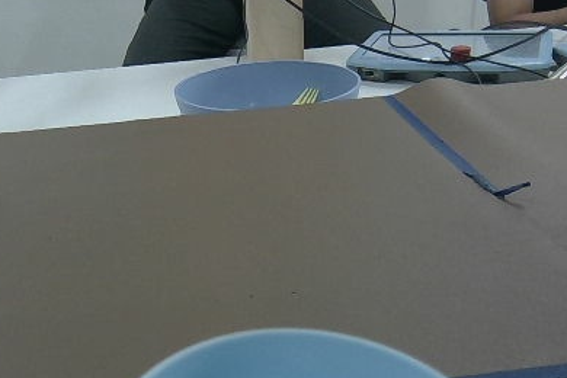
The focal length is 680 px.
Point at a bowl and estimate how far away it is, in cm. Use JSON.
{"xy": [255, 85], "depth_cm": 78.8}
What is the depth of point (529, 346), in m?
0.295
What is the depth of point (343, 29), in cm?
132.8
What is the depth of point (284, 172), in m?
0.485
